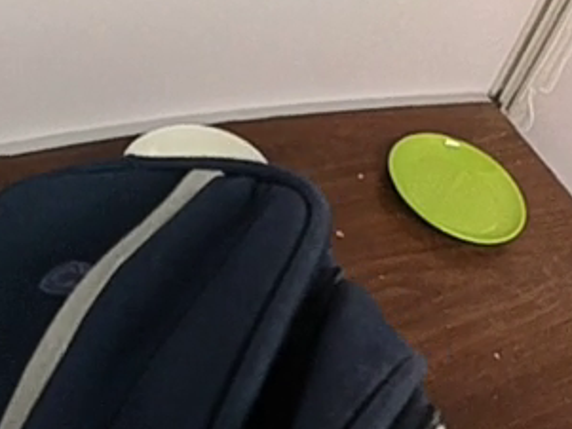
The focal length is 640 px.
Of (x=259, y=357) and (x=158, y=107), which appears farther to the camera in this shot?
(x=158, y=107)

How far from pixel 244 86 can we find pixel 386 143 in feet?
0.527

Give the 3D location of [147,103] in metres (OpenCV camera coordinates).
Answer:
(-0.133, -0.110, 0.610)

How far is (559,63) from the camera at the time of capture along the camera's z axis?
77.1cm

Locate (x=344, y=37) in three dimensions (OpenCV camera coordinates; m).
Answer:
(0.063, -0.188, 0.661)

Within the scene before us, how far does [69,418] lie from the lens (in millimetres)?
107

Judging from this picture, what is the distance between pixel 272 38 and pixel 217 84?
71mm

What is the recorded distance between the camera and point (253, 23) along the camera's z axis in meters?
0.599

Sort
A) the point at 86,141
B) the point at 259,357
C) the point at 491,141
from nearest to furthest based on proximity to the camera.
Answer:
the point at 259,357 → the point at 86,141 → the point at 491,141

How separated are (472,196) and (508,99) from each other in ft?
0.865

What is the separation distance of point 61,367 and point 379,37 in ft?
2.055

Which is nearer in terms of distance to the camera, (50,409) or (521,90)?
(50,409)

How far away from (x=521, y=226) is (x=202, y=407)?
0.570m

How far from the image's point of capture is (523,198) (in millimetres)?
678

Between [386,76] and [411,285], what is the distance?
293mm

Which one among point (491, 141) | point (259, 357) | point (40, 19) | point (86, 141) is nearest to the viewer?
point (259, 357)

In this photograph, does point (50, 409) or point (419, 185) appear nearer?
point (50, 409)

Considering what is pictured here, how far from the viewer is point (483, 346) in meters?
0.518

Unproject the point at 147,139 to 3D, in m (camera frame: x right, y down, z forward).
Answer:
(-0.108, -0.060, 0.493)

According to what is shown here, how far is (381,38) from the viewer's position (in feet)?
2.245

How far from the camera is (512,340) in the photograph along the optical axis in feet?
1.739

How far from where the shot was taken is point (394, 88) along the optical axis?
752 millimetres

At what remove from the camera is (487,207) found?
635mm
